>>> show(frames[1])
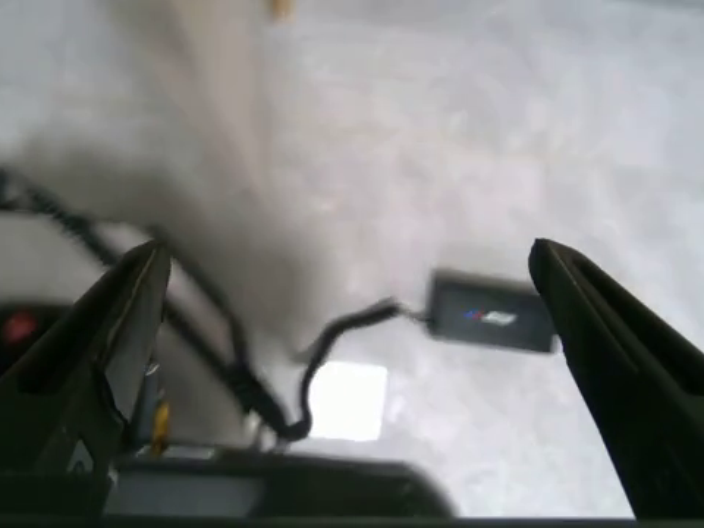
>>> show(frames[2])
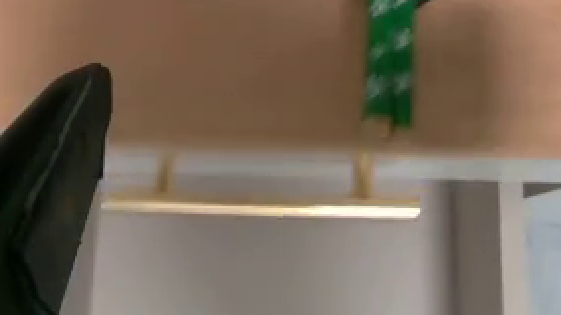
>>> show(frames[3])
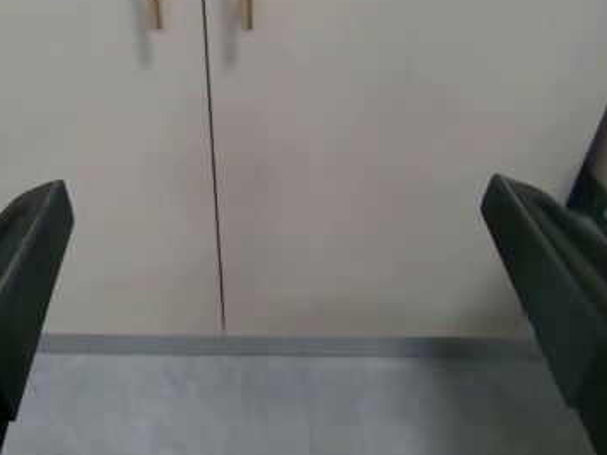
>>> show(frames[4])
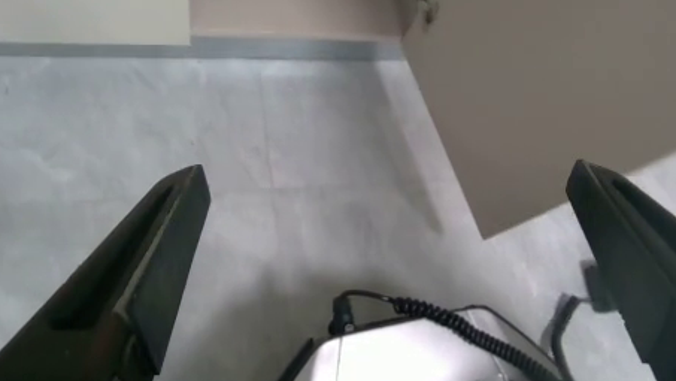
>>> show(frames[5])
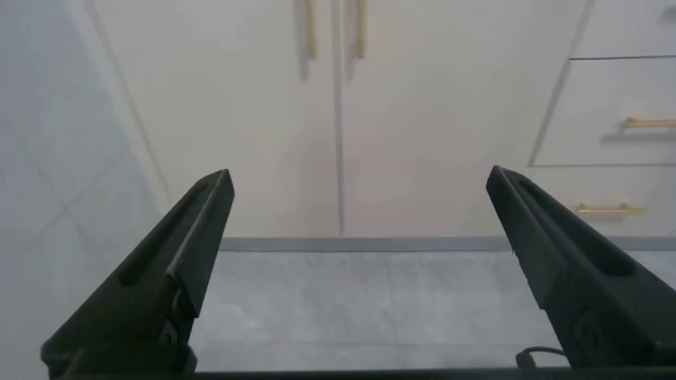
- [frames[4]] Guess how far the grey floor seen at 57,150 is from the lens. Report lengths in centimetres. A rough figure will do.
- About 81 centimetres from the camera.
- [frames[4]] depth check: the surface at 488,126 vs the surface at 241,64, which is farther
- The surface at 241,64 sits farther back.
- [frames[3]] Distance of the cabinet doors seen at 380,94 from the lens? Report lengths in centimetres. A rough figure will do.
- I'd say 57 centimetres.
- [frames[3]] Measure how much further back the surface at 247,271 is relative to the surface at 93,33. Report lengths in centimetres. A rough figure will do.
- Estimated 21 centimetres.
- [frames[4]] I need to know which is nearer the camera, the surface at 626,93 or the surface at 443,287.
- Going with the surface at 626,93.
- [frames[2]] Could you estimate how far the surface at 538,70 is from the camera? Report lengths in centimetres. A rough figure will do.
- Roughly 19 centimetres from the viewpoint.
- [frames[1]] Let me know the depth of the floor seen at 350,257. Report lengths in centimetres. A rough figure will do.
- Looks like 77 centimetres.
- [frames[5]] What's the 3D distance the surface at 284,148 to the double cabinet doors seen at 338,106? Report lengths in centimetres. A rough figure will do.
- About 15 centimetres apart.
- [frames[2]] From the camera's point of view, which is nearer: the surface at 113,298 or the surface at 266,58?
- The closer one is the surface at 266,58.
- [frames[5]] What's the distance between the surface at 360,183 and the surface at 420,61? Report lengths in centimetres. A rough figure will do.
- About 28 centimetres.
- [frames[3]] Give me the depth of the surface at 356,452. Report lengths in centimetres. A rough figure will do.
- About 79 centimetres.
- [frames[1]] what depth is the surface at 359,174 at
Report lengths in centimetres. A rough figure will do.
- The depth is 78 centimetres.
